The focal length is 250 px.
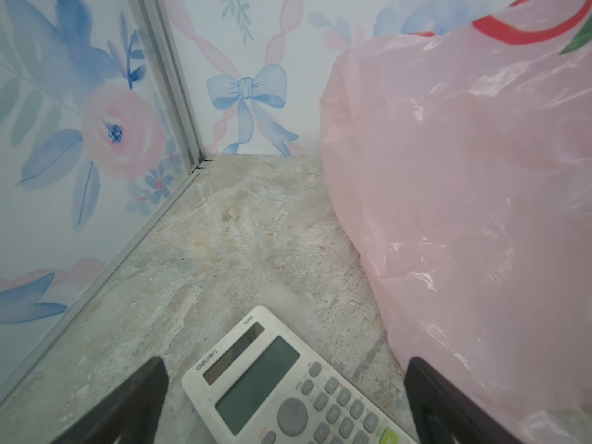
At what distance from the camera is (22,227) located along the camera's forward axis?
239 millimetres

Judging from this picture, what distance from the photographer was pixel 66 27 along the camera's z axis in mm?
273

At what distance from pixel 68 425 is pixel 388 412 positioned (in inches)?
8.56

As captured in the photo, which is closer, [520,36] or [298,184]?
[520,36]

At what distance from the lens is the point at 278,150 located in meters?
0.479

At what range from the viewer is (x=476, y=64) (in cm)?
14.8

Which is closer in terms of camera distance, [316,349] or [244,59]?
[316,349]

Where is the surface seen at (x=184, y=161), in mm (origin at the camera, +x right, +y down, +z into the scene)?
(-222, -111, 486)

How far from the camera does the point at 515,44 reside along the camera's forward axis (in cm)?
13.9

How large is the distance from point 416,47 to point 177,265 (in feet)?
0.895

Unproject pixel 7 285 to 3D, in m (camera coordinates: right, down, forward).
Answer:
(-0.278, 0.057, 0.229)

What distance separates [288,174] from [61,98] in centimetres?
28.3

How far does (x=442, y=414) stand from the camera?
7.3 cm

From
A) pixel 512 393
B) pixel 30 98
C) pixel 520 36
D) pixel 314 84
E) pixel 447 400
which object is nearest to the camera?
pixel 447 400

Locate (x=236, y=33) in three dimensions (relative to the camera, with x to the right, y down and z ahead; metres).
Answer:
(-0.091, -0.269, 0.383)

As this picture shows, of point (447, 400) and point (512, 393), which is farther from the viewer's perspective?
point (512, 393)

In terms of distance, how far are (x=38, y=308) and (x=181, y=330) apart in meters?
0.183

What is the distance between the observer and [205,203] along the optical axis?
34.8 cm

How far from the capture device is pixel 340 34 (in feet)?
1.202

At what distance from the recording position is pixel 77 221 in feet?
0.960

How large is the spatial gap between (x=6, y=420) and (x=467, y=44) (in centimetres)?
38.1

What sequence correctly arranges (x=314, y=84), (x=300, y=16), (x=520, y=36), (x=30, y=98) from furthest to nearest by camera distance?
(x=314, y=84)
(x=300, y=16)
(x=30, y=98)
(x=520, y=36)

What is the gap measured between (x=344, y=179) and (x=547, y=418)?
0.196m
